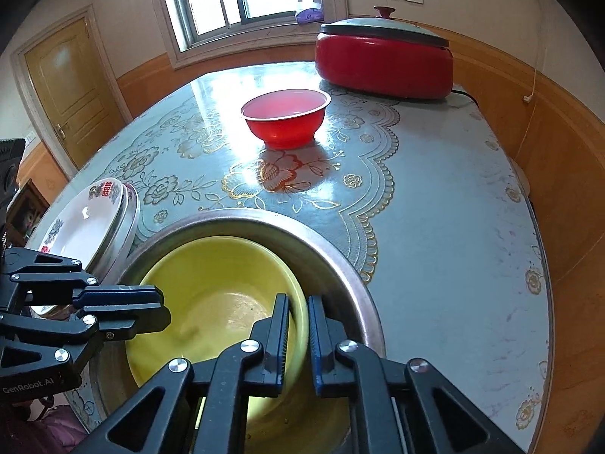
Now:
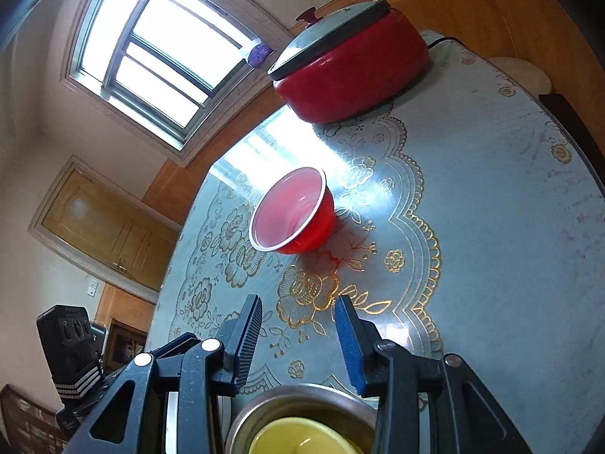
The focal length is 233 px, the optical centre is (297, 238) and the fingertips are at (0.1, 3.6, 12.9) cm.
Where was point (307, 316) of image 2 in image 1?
[251, 192]
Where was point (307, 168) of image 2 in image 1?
[315, 92]
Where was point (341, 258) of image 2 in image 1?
[305, 163]
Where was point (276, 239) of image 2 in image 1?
[262, 115]
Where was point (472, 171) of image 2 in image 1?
[439, 163]
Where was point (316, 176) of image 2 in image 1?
[320, 99]
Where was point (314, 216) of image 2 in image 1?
[305, 115]
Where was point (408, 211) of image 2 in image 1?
[377, 158]
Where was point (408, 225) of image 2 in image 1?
[373, 166]
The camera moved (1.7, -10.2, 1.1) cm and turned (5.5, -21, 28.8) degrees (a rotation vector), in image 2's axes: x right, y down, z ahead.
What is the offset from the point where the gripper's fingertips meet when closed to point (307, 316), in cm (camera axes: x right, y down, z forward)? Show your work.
Match in image 1: (251, 192)
Lens distortion: small
Without the rotation = (251, 192) rotated by (-5.5, 21, -28.8) degrees = (323, 221)
Shift in y = 221 - 316 = -95 px
Pixels from centre = 221 - 238 = -17 px
Depth = (focal length × move down - pixels from centre × move ahead) / shift = (233 × (-10.2) - (-17) × 1.1) / (-95) = (-2376.6 - (-18.7)) / (-95) = -2357.9 / (-95) = 24.8 cm
Right of the camera ≈ 1.0 cm
Down from the camera ≈ 8.6 cm
From the fingertips = (right, down, depth) - fingertips = (1.0, 8.6, 24.8) - (0.1, 3.6, 12.9) = (0.9, 5.0, 11.9) cm
Between the fingers? no
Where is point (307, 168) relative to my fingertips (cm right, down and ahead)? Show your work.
Match in image 1: (315, 92)
Lens distortion: too large to triangulate
Estimated depth ≈ 27.2 cm
Right of the camera ≈ 1.1 cm
Down from the camera ≈ -8.4 cm
From the fingertips = (right, down, depth) - fingertips = (1.1, -8.4, 27.2) - (0.1, 3.6, 12.9) = (1.0, -12.0, 14.3) cm
Between the fingers? no
